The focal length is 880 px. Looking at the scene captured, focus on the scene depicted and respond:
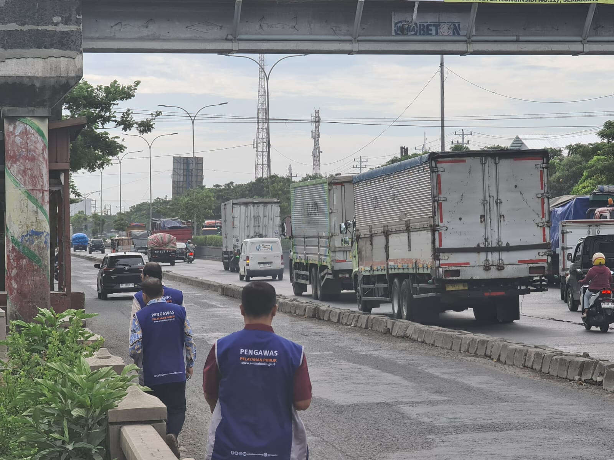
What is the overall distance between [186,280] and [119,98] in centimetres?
1055

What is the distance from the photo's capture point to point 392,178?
1955 centimetres

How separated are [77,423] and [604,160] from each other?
41009 mm

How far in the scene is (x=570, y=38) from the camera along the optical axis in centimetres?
1981

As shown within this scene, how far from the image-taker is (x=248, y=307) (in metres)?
4.18

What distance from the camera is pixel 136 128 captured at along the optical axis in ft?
104

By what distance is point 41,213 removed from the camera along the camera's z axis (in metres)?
16.1

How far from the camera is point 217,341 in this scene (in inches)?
170

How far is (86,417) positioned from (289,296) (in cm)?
2253

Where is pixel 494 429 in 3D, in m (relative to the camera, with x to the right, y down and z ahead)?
(1.78, 1.90, 8.36)

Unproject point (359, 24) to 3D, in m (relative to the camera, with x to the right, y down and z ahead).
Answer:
(1.13, -4.40, 18.77)

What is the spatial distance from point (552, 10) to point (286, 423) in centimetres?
1761

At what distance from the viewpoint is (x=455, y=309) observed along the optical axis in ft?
62.5

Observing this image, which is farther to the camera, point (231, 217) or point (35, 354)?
point (231, 217)

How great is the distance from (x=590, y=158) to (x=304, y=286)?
88.3ft

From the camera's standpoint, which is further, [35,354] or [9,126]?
[9,126]

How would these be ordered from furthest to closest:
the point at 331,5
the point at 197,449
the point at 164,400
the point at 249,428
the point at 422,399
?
the point at 331,5 > the point at 422,399 > the point at 197,449 > the point at 164,400 > the point at 249,428

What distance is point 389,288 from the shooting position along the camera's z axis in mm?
20344

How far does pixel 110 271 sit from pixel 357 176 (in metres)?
10.7

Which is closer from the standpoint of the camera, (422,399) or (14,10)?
(422,399)

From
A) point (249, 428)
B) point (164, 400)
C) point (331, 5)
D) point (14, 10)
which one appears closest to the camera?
point (249, 428)

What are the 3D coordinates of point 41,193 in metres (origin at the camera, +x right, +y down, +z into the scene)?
(-4.87, -0.68, 16.09)

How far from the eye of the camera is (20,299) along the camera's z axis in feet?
52.6
